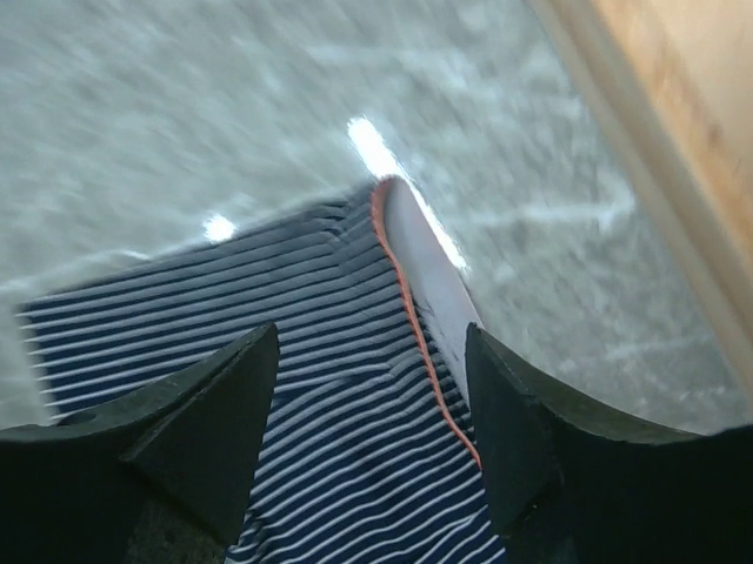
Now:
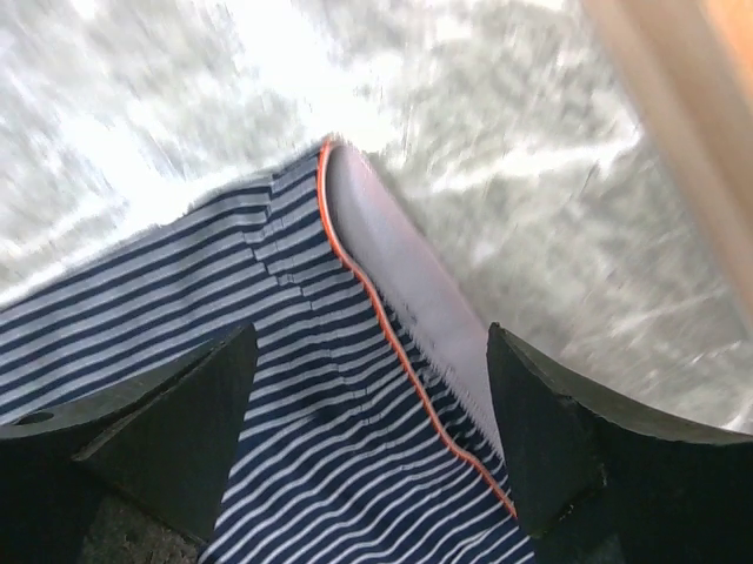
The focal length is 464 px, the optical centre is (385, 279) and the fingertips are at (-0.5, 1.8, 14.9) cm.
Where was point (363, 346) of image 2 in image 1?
[394, 333]
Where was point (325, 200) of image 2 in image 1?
[381, 215]
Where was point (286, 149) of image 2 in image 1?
[363, 180]
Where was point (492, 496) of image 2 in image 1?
[484, 483]
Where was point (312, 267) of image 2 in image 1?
[367, 263]
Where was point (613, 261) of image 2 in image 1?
[609, 296]
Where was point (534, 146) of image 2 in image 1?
[550, 200]
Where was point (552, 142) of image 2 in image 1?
[564, 199]
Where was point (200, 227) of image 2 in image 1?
[295, 223]
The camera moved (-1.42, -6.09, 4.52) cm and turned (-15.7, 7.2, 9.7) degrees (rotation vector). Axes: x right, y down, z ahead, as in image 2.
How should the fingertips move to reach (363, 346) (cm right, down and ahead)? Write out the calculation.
Match in image 1: (394, 333)
Lens distortion: small
Without the rotation = (394, 333) rotated by (15.7, -7.2, -9.7) degrees = (333, 208)
Disparity in y = 208 - 346 = -138 px
Pixels from centre = 208 - 279 = -71 px
Depth = (focal length × move down - pixels from centre × move ahead) / disparity = (464 × (-6.09) - (-71) × 4.52) / (-138) = (-2825.76 - (-320.92)) / (-138) = -2504.84 / (-138) = 18.2 cm
Right of the camera = (x - centre x) × depth / focal length = (363 - 385) × 18.2 / 464 = -0.9 cm
Down from the camera = (y - centre y) × depth / focal length = (346 - 279) × 18.2 / 464 = 2.6 cm
Offset = (right, down, depth) - fingertips = (-0.9, 2.6, 18.2) - (-0.5, 1.8, 14.9) = (-0.4, 0.8, 3.3) cm
Between the fingers? no
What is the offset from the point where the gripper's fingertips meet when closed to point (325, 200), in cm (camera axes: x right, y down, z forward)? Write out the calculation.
Match in image 1: (381, 215)
Lens distortion: small
Without the rotation = (381, 215) rotated by (15.7, -7.2, -9.7) degrees = (296, 83)
Disparity in y = 83 - 200 = -117 px
Pixels from centre = 83 - 279 = -196 px
Depth = (focal length × move down - pixels from centre × move ahead) / disparity = (464 × (-6.09) - (-196) × 4.52) / (-117) = (-2825.76 - (-885.92)) / (-117) = -1939.84 / (-117) = 16.6 cm
Right of the camera = (x - centre x) × depth / focal length = (325 - 385) × 16.6 / 464 = -2.1 cm
Down from the camera = (y - centre y) × depth / focal length = (200 - 279) × 16.6 / 464 = -2.8 cm
Offset = (right, down, depth) - fingertips = (-2.1, -2.8, 16.6) - (-0.5, 1.8, 14.9) = (-1.6, -4.6, 1.7) cm
Between the fingers? no
